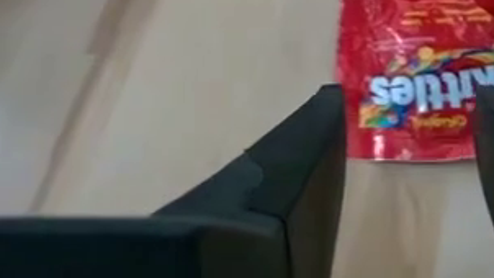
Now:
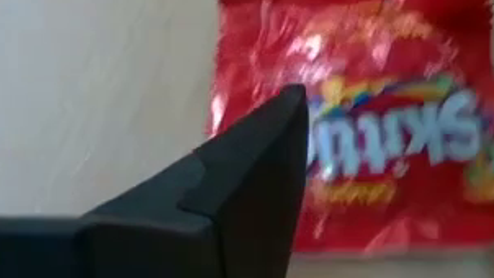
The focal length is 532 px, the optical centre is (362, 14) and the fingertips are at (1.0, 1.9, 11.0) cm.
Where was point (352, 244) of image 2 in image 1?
[437, 153]
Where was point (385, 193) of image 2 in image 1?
[460, 121]
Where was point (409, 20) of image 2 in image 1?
[478, 10]
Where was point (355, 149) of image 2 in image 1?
[441, 93]
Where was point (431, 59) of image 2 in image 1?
[493, 36]
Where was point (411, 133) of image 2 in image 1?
[478, 83]
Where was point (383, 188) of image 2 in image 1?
[459, 118]
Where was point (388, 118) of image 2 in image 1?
[463, 74]
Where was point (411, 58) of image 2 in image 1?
[479, 35]
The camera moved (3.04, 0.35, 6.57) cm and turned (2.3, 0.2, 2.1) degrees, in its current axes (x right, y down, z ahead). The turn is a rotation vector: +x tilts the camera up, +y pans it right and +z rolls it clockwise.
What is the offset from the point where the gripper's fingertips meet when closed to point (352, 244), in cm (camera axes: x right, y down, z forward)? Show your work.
Match in image 1: (437, 153)
Lens distortion: small
Corrected for the turn = (437, 153) rotated by (-2.3, -0.2, -2.1) degrees = (441, 173)
Shift in x = 441 - 352 = 89 px
Pixels from centre = 441 - 362 = 79 px
Depth = (focal length * move right - pixels from centre * move ahead) / shift = (532 * 3.04 - 79 * 6.57) / 89 = (1617.28 - 519.03) / 89 = 1098.25 / 89 = 12.3 cm
Right of the camera = (x - centre x) * depth / focal length = (352 - 362) * 12.3 / 532 = -0.2 cm
Down from the camera = (y - centre y) * depth / focal length = (244 - 14) * 12.3 / 532 = 5.3 cm
From the fingertips = (right, down, depth) - fingertips = (-0.2, 5.3, 12.3) - (1.0, 1.9, 11.0) = (-1.2, 3.4, 1.3) cm
Between the fingers? no
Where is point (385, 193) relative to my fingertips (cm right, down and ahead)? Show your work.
Match in image 1: (460, 121)
Lens distortion: small
Corrected for the turn = (460, 121) rotated by (-2.3, -0.2, -2.1) degrees = (463, 140)
Shift in x = 463 - 385 = 78 px
Pixels from centre = 463 - 362 = 101 px
Depth = (focal length * move right - pixels from centre * move ahead) / shift = (532 * 3.04 - 101 * 6.57) / 78 = (1617.28 - 663.57) / 78 = 953.71 / 78 = 12.2 cm
Right of the camera = (x - centre x) * depth / focal length = (385 - 362) * 12.2 / 532 = 0.5 cm
Down from the camera = (y - centre y) * depth / focal length = (193 - 14) * 12.2 / 532 = 4.1 cm
From the fingertips = (right, down, depth) - fingertips = (0.5, 4.1, 12.2) - (1.0, 1.9, 11.0) = (-0.5, 2.2, 1.2) cm
Between the fingers? no
